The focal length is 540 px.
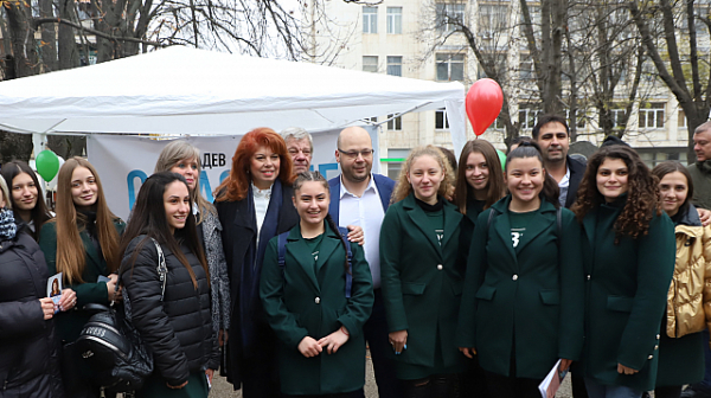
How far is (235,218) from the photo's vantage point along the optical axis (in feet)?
10.6

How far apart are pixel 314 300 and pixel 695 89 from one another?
10707 millimetres

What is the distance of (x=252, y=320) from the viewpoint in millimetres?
3080

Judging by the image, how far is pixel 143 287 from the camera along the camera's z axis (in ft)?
8.63

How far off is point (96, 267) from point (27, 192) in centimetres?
62

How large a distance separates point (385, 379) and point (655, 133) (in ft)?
112

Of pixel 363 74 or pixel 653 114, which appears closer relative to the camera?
pixel 363 74

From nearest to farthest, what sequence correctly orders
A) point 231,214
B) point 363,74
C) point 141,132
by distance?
point 231,214 < point 363,74 < point 141,132

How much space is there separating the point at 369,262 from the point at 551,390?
4.09 ft

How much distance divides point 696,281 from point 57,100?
13.9 feet

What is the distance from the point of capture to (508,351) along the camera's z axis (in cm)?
270

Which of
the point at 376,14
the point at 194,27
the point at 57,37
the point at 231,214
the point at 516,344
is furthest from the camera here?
the point at 376,14

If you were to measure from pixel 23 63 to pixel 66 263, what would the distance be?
16.8 feet

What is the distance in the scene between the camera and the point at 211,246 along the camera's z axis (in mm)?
3121

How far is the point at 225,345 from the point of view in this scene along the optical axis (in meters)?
3.23

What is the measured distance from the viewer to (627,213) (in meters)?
2.53

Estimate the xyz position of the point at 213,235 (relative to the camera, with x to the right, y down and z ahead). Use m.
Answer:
(-0.83, 0.21, 3.16)

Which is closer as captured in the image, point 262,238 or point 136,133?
point 262,238

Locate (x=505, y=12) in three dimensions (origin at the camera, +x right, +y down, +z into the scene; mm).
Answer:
(5483, -6827, 19641)

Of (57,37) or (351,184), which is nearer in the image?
(351,184)

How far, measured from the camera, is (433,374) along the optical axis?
297cm

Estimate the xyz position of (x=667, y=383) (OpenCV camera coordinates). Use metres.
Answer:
(1.67, 0.99, 2.88)

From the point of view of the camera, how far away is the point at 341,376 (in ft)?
9.34
